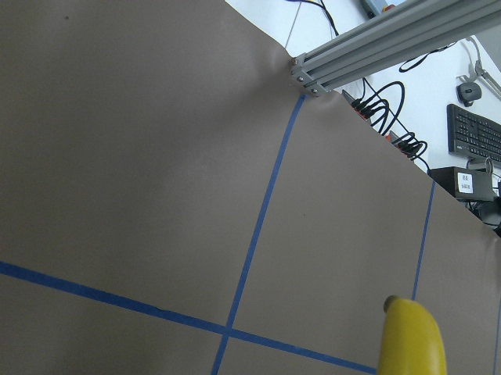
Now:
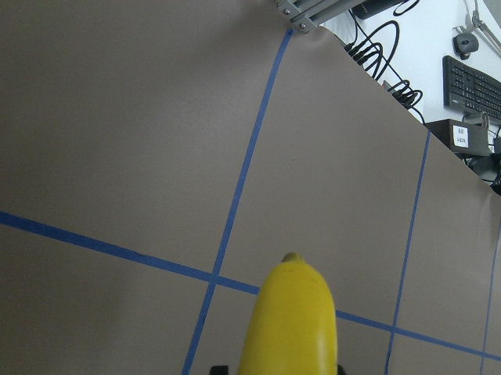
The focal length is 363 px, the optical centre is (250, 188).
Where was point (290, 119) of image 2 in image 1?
[302, 176]
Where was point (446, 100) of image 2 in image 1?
[451, 146]
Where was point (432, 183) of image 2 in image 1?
[437, 232]
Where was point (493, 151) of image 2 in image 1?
[498, 195]
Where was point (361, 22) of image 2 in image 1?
[368, 76]
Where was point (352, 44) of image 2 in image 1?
[360, 100]
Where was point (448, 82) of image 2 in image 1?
[452, 129]
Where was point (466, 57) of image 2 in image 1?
[470, 104]
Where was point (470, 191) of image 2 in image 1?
[474, 238]
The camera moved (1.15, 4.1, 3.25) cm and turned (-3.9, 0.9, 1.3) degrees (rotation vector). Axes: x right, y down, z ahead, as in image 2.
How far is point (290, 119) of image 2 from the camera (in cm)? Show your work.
Same point in image 1: (302, 176)
Lens distortion: small
Without the rotation = (302, 176) rotated by (3.9, -0.9, -1.3) degrees = (296, 150)
Parallax in y = 150 - 119 = 31 px
Pixels from centre = 150 - 188 = -38 px
Depth = (focal length * move down - pixels from centre * move ahead) / parallax = (363 * 4.1 - (-38) * 3.25) / 31 = (1488.3 - (-123.5)) / 31 = 1611.8 / 31 = 52.0 cm
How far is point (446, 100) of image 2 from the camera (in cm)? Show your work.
Same point in image 1: (451, 146)
Lens distortion: small
Without the rotation = (451, 146) rotated by (3.9, -0.9, -1.3) degrees = (444, 117)
Parallax in y = 117 - 100 = 17 px
Pixels from centre = 117 - 188 = -71 px
Depth = (focal length * move down - pixels from centre * move ahead) / parallax = (363 * 4.1 - (-71) * 3.25) / 17 = (1488.3 - (-230.75)) / 17 = 1719.05 / 17 = 101.1 cm
